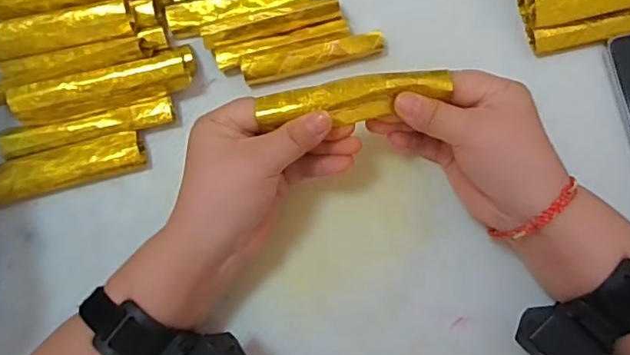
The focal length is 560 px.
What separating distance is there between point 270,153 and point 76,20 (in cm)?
20.0

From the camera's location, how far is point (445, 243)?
425 mm

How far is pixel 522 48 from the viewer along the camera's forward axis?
1.513ft

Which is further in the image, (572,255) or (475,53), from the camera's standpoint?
(475,53)

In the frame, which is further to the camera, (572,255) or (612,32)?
(612,32)

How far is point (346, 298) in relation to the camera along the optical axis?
1.380ft

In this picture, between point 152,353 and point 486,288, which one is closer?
point 152,353

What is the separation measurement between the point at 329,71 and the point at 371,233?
0.14 metres

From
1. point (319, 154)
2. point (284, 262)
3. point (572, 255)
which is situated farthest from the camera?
point (284, 262)

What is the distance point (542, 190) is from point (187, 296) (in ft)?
0.79

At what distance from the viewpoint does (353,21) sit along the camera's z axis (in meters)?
0.48

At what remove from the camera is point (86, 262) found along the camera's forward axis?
0.45m

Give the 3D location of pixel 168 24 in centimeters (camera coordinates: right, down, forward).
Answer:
(-11.6, -12.1, 46.5)

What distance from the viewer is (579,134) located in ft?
1.46

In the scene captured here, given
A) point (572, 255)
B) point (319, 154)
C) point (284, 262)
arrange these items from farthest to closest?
point (284, 262), point (319, 154), point (572, 255)

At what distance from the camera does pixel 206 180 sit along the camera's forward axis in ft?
1.20

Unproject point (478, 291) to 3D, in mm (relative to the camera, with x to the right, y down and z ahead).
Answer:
(127, 89, 423)

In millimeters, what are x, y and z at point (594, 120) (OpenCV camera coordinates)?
(223, -46, 438)

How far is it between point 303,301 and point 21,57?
29.1 centimetres

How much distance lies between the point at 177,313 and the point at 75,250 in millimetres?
134

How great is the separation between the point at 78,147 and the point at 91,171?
21 millimetres

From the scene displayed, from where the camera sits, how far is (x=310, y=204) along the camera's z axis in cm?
44.1

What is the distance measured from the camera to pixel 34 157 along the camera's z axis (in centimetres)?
44.6
